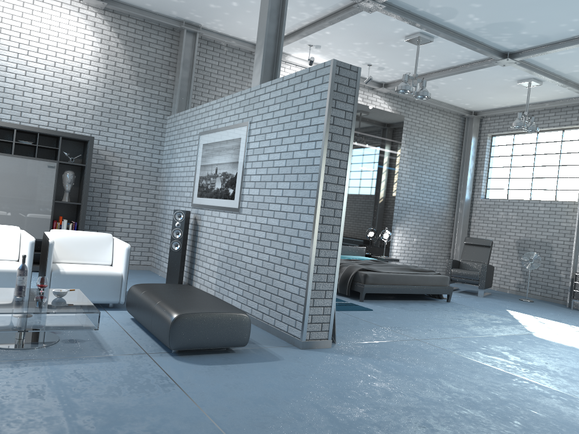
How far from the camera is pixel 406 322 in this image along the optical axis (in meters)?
6.02

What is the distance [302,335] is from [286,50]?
595 cm

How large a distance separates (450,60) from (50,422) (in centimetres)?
793

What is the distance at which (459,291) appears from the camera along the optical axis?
10017 mm

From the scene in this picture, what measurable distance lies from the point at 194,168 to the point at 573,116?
764cm

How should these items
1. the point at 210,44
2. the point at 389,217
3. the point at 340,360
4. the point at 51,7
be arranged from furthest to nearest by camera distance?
1. the point at 389,217
2. the point at 210,44
3. the point at 51,7
4. the point at 340,360

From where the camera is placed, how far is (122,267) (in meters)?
5.07

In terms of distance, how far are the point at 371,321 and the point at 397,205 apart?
5.37 meters

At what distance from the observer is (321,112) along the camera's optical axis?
437cm

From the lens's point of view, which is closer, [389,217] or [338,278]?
[338,278]

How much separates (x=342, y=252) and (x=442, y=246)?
10.4ft

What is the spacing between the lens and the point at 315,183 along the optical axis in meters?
4.34

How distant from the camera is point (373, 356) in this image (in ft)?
14.2

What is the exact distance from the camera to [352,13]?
6628mm

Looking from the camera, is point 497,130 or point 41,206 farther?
point 497,130

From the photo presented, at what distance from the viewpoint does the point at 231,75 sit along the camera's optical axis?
28.4 feet

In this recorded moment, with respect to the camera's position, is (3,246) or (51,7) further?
(51,7)

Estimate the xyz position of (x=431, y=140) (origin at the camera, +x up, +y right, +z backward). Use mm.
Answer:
(1724, 3188, -11284)

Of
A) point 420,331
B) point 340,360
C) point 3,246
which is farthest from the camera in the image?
point 420,331

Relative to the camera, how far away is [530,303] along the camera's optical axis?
927 cm

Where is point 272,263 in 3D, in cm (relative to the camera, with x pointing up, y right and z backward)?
(-45, -17, -484)

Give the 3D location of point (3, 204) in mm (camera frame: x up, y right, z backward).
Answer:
(157, -3692, -6463)

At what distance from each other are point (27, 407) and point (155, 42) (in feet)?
21.6
